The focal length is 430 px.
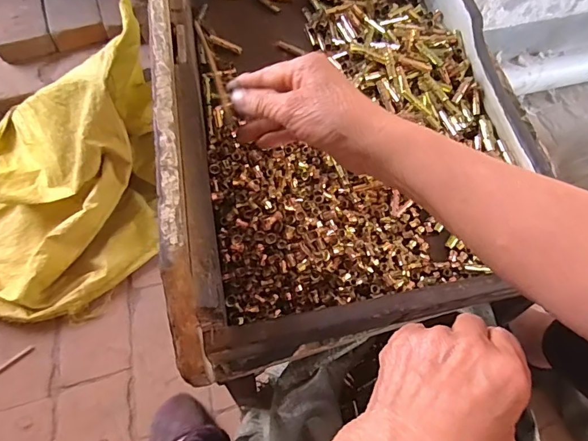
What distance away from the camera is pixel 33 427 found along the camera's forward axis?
0.73 metres

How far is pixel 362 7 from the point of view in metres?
0.51

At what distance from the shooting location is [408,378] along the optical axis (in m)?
0.24

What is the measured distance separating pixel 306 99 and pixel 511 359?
0.21 metres

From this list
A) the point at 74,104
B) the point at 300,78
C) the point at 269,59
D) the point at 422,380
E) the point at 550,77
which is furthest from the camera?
the point at 550,77

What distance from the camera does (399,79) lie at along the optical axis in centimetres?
45.1

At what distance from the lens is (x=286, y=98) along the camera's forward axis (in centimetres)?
30.9

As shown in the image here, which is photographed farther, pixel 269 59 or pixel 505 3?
pixel 505 3

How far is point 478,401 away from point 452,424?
0.059ft

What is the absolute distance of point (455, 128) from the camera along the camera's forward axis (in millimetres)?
449

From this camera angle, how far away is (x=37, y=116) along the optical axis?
79.3cm

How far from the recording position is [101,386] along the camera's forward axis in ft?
2.47

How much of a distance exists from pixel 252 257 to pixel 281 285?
0.03 m

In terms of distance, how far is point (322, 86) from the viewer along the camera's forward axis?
0.994 ft

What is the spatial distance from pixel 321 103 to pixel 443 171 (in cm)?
9.6

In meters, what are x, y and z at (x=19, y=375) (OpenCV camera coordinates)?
(-0.435, 0.243, 0.763)

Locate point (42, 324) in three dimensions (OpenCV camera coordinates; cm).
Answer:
(-41.9, 17.1, 79.1)

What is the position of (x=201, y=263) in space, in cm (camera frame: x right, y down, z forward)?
(-5.8, 2.7, 28.9)

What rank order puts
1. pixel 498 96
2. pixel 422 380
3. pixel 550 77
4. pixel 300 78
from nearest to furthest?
pixel 422 380 < pixel 300 78 < pixel 498 96 < pixel 550 77

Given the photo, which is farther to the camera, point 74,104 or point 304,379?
point 74,104

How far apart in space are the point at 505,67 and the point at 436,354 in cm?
89.8

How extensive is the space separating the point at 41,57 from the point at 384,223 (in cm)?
90.1

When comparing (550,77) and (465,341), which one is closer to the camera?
(465,341)
